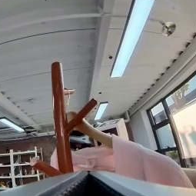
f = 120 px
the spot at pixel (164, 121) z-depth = 3.41 metres
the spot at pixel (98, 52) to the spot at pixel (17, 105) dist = 2.36 metres
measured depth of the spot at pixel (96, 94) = 3.06 metres
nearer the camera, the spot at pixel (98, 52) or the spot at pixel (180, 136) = the spot at pixel (98, 52)
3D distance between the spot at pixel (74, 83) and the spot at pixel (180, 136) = 3.14 metres
